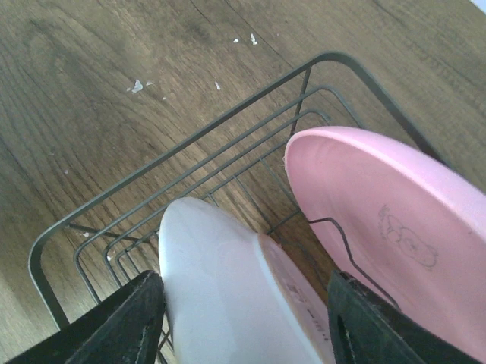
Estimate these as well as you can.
Question: Horizontal position check: is the pink plate at (x=380, y=205) right or left of the rack at (x=189, y=139) in the image?
Answer: right

Question: To be placed on the rack at (x=189, y=139), does the pink plate at (x=380, y=205) have to go down or up in the frame?
Answer: up

